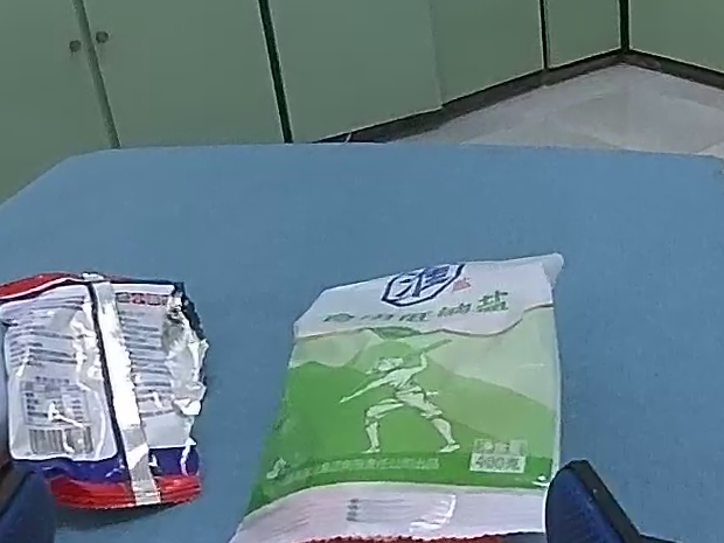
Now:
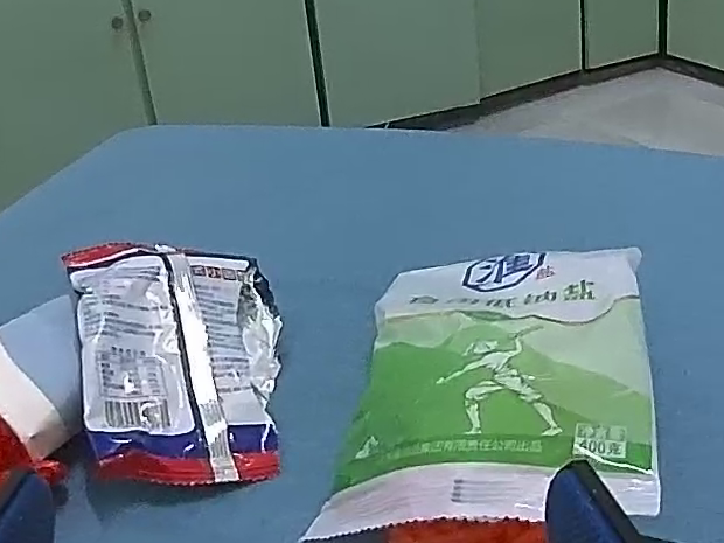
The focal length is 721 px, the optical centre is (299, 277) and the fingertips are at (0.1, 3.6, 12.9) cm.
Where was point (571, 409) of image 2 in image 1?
[471, 425]
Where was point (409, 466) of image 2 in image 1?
[310, 486]
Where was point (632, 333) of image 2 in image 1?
[542, 343]
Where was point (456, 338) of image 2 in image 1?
[362, 356]
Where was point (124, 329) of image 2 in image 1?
[48, 359]
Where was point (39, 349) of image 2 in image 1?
out of view
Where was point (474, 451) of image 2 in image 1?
[371, 470]
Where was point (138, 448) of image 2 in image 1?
[61, 475]
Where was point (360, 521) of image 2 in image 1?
[265, 541]
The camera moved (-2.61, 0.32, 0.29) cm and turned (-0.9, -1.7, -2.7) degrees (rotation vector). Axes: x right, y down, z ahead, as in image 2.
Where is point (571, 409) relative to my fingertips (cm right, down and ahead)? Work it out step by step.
Match in image 1: (471, 425)
Lens distortion: too large to triangulate
Estimated depth ≈ 20.1 cm
Right of the camera ≈ 8.1 cm
Down from the camera ≈ 3.9 cm
From the fingertips = (right, down, depth) - fingertips = (8.1, 3.9, 20.1) - (0.1, 3.6, 12.9) = (8.0, 0.3, 7.2) cm
Between the fingers? no
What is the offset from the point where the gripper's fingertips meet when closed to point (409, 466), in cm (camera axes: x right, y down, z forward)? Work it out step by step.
Match in image 1: (310, 486)
Lens distortion: small
Without the rotation = (310, 486) rotated by (0.9, 1.7, 2.7) degrees = (322, 475)
Parallax in x = 322 - 409 = -87 px
Pixels from centre = 322 - 299 = 23 px
Depth = (focal length · move right - pixels from centre · move ahead) / parallax = (721 · (-2.61) - 23 · 0.29) / (-87) = (-1881.81 - 6.67) / (-87) = -1888.48 / (-87) = 21.7 cm
Right of the camera ≈ 3.4 cm
Down from the camera ≈ 5.9 cm
From the fingertips = (right, down, depth) - fingertips = (3.4, 5.9, 21.7) - (0.1, 3.6, 12.9) = (3.3, 2.3, 8.8) cm
Between the fingers? no
